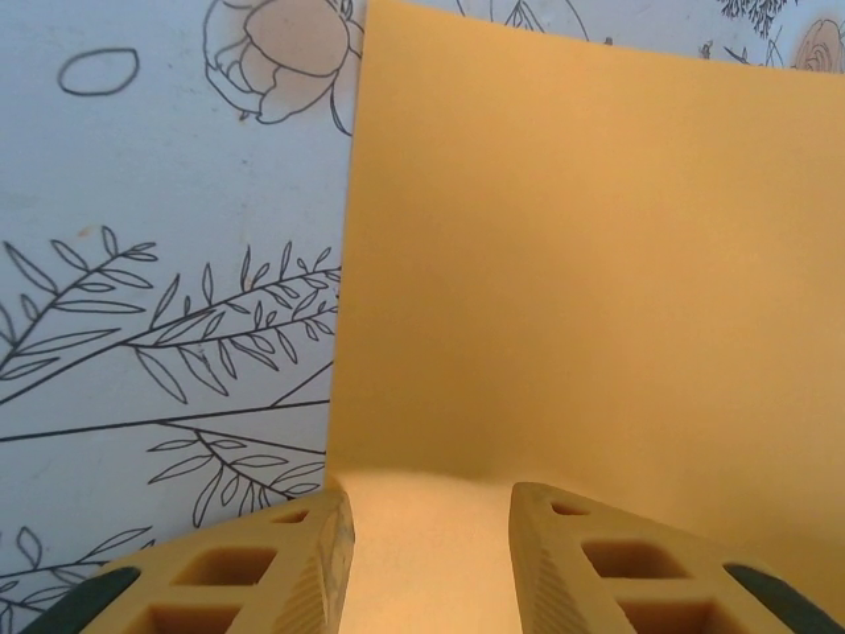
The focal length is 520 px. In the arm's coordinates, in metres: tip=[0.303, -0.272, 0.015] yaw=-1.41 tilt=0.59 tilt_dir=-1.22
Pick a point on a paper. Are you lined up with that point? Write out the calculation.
Paper: pixel (594, 297)
Where the gripper would land: (401, 484)
Error right in the picture: about 0.047 m
Error up in the picture: about 0.030 m
Picture right, in the arm's axes = (cos(yaw), sin(yaw)) = (cos(-1.41), sin(-1.41)) = (0.160, -0.987)
Picture up, in the arm's axes = (-sin(yaw), cos(yaw)) = (0.987, 0.160)
Move = error right * picture right + error up * picture up = 0.047 * (0.160, -0.987) + 0.030 * (0.987, 0.160) = (0.037, -0.042) m
Target = tip + move = (0.303, -0.272) + (0.037, -0.042) = (0.340, -0.314) m
Distance to move = sqrt(0.037^2 + (-0.042)^2) = 0.056 m
Lined up (within 0.02 m)? 0.056 >= 0.02, so no
